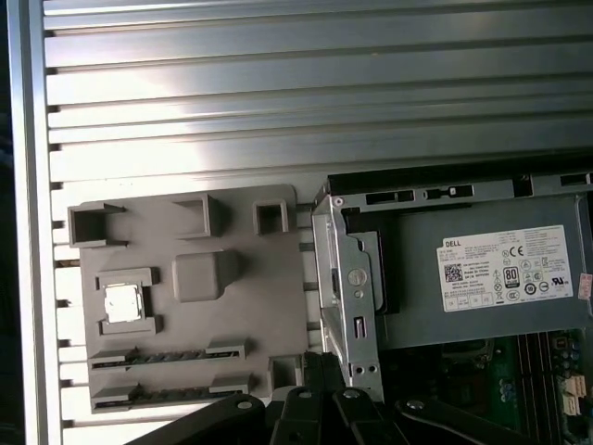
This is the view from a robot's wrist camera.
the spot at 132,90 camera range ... 0.376 metres
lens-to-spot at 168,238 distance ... 0.362 metres
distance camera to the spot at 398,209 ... 0.205 metres
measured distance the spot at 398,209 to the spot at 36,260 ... 0.363 metres
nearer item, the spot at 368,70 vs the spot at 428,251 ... the spot at 428,251
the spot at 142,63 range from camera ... 0.377 metres
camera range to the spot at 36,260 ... 0.368 metres
